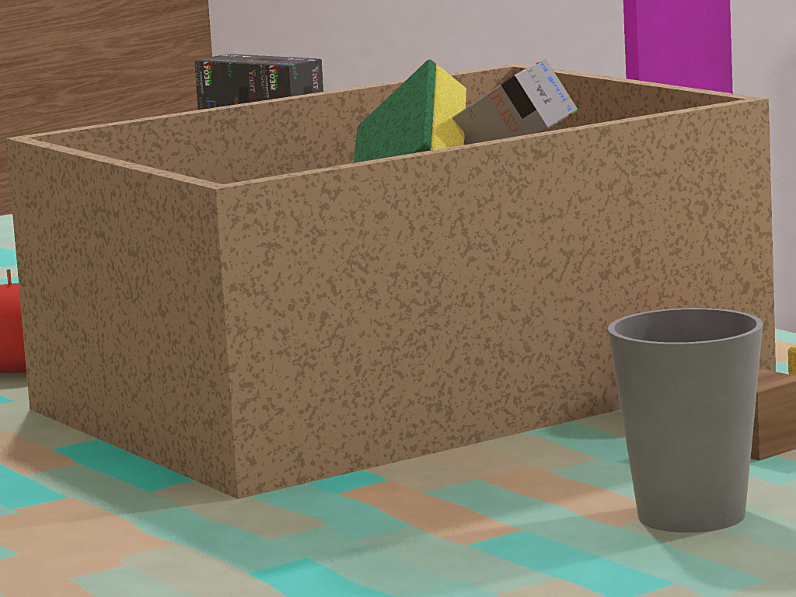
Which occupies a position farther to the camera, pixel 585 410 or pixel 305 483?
pixel 585 410

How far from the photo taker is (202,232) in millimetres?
1441

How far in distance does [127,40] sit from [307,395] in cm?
436.3

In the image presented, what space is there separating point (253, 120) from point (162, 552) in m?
0.42

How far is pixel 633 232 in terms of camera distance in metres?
1.58

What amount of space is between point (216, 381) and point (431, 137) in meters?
0.22

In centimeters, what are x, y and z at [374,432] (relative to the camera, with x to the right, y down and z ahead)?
(-1.3, 7.4, 150.0)

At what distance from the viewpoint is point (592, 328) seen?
157.3cm

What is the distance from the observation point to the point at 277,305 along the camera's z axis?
4.766 feet

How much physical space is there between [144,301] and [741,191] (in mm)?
370

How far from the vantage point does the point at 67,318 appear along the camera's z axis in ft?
5.26

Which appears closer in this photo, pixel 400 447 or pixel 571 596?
pixel 571 596

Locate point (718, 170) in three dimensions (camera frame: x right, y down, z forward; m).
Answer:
(0.191, -0.076, 1.607)

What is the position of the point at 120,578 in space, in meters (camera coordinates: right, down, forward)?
(-0.137, 0.138, 1.335)

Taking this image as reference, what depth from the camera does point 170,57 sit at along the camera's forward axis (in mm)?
5874

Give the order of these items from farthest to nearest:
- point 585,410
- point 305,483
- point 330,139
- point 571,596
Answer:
point 330,139
point 585,410
point 305,483
point 571,596

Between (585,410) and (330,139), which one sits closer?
(585,410)

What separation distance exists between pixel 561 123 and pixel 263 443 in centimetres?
41.8

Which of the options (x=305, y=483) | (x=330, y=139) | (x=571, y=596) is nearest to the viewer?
(x=571, y=596)

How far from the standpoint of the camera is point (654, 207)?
1584 millimetres

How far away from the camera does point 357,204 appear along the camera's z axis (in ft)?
4.82

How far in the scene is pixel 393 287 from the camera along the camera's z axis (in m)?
1.49

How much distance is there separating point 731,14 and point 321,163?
11.550 ft
